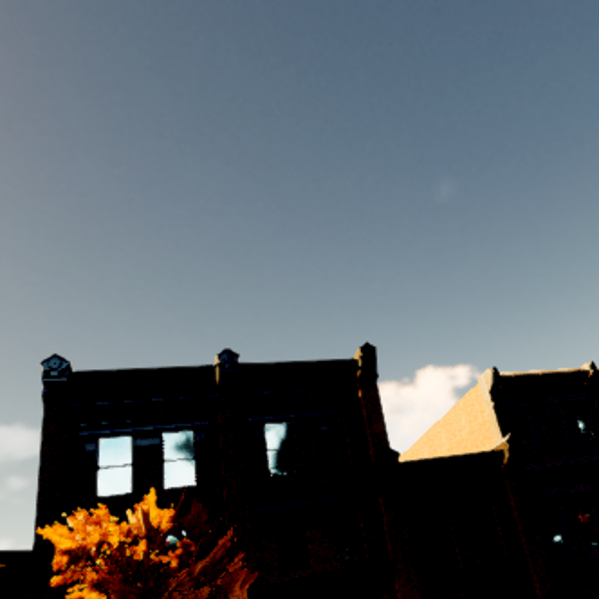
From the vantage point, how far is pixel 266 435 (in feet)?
65.3

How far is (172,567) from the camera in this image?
1352cm

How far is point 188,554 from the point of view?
44.6 ft

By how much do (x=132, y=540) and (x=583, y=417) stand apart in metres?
18.7

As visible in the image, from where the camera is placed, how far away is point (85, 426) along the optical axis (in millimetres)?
18848

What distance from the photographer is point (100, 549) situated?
41.7ft

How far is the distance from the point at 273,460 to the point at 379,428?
3.87 metres

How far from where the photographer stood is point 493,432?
72.7 feet

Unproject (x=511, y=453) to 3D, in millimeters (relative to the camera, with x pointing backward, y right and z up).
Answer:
(-20032, 7860, -5802)

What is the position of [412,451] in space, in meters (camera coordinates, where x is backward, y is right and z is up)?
(-30.37, 6.21, -8.42)

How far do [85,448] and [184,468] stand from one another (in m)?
2.90

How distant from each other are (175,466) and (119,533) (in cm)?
657

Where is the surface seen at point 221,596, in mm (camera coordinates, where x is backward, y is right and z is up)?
(-13631, -1720, -6959)

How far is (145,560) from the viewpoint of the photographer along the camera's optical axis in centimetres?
1284

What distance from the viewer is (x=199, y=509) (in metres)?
15.8

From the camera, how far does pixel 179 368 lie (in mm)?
19874
